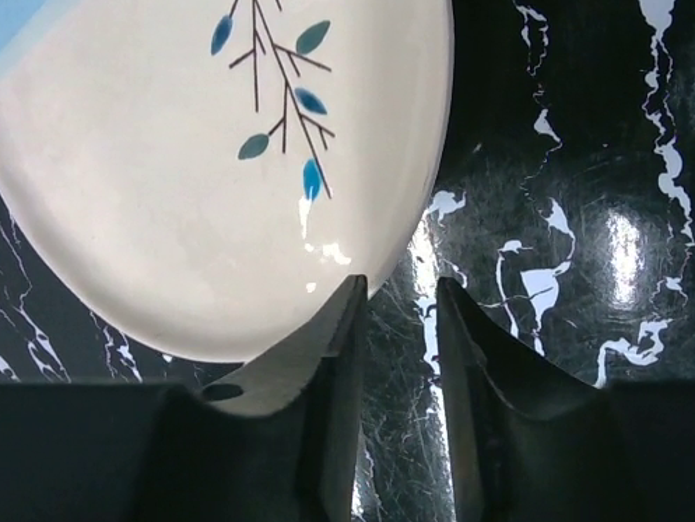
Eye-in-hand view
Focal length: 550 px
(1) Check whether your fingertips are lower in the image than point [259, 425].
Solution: No
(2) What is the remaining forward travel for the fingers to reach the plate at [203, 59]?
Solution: 0.071 metres
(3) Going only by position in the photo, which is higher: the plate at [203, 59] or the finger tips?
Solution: The plate at [203, 59]
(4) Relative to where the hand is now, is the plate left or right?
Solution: Left
